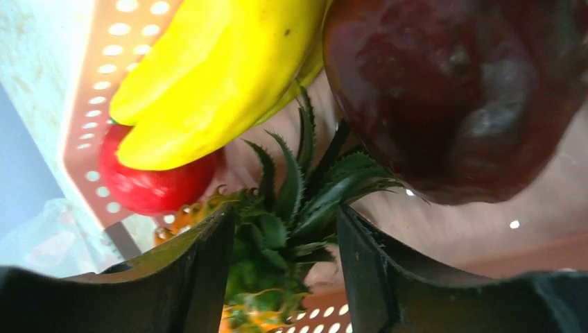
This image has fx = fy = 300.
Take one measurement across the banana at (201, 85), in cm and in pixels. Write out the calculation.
Actual size ≈ 10.3 cm
Endpoints: (120, 85), (308, 85)
Apparent size = 308 − 120 = 188 px
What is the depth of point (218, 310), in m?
0.112
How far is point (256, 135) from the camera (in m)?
0.211
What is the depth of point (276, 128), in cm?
19.9
